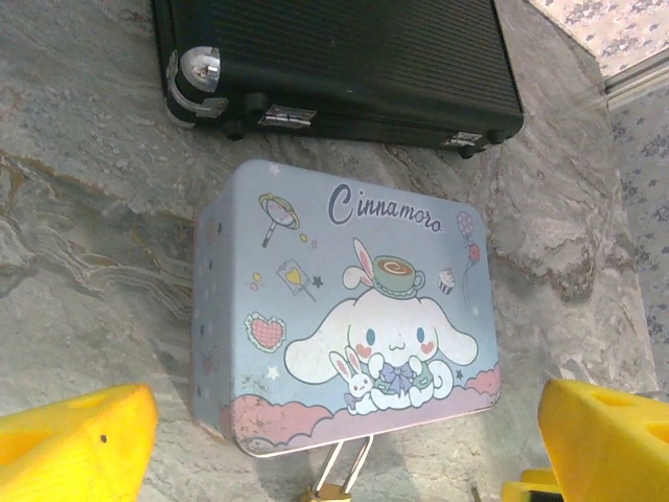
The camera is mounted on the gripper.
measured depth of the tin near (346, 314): 20.1 cm.
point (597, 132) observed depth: 61.3 cm.
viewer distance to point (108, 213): 21.7 cm.
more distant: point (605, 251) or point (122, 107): Point (605, 251).
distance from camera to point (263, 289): 17.9 cm.
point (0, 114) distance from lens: 19.9 cm.
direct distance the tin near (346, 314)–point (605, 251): 49.6 cm.
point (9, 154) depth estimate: 19.8 cm.
